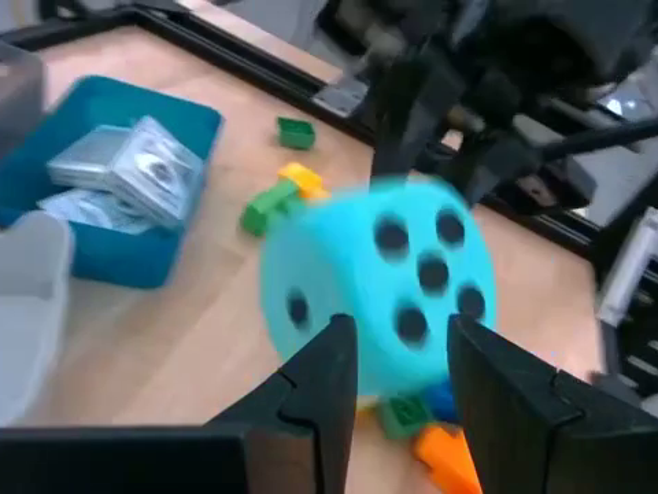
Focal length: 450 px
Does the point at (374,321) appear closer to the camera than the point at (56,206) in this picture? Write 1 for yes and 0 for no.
1
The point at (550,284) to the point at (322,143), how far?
about 33.7 cm
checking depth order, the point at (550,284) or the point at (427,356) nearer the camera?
the point at (427,356)
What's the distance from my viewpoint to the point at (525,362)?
about 7.4 cm
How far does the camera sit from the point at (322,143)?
about 57.9 cm
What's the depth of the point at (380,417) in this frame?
about 33.2 cm
